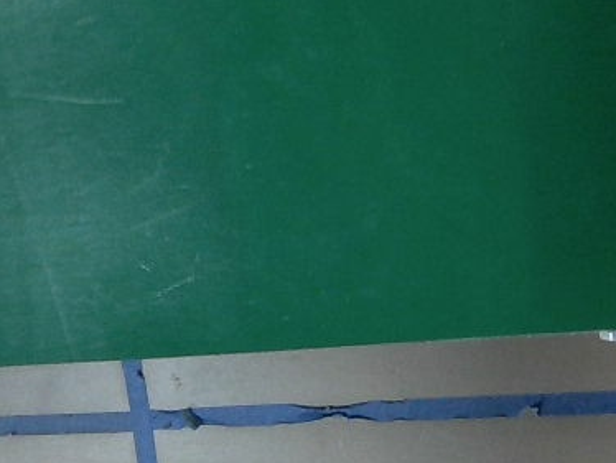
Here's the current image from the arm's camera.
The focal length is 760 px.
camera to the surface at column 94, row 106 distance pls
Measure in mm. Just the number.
271
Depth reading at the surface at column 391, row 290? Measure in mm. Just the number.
255
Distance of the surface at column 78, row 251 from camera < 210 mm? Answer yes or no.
No
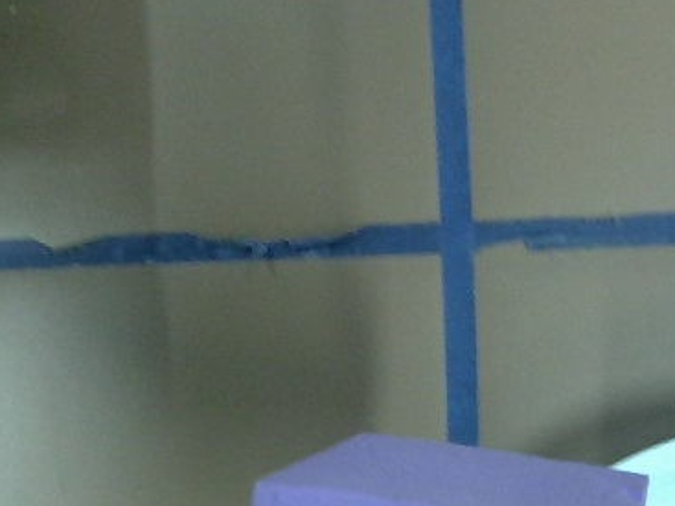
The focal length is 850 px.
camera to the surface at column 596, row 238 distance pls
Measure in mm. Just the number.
268
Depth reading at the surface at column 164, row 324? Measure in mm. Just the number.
287
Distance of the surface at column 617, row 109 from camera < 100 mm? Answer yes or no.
No
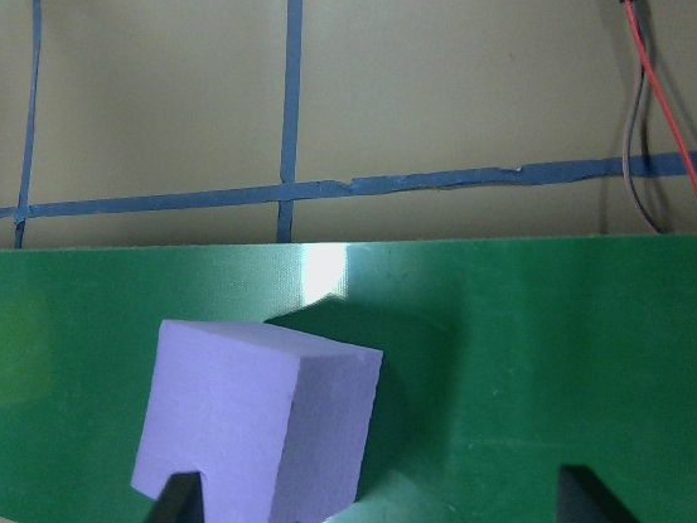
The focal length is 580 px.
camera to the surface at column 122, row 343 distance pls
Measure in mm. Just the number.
286
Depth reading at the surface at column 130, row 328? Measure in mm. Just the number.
285
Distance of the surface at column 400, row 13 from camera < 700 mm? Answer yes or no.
Yes
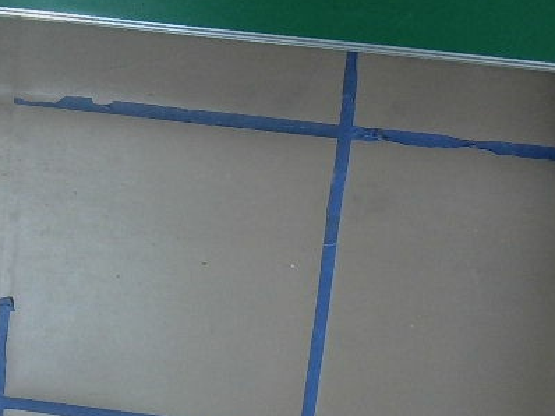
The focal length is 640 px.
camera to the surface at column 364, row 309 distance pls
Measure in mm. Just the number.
493
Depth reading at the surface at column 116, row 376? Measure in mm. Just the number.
502
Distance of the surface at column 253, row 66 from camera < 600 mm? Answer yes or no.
Yes
